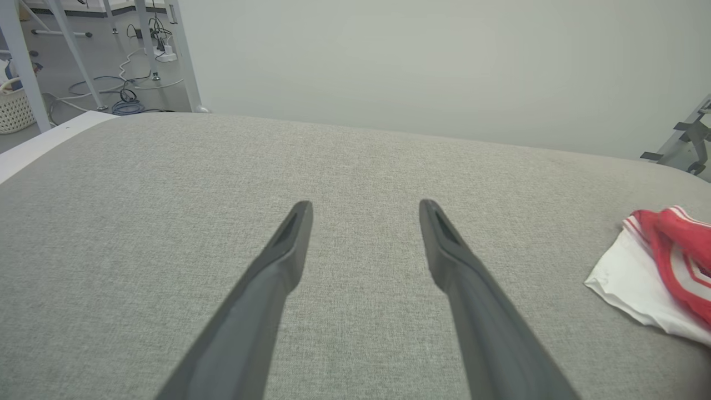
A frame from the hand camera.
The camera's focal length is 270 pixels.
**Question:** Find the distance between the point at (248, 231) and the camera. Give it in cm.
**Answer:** The point at (248, 231) sits about 22.8 cm away.

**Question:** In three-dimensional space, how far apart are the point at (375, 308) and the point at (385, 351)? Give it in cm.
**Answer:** Somewhere around 2.8 cm.

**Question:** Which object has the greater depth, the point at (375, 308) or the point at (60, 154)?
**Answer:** That would be the point at (60, 154).

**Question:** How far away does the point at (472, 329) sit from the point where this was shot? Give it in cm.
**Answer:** 6.1 cm or so.

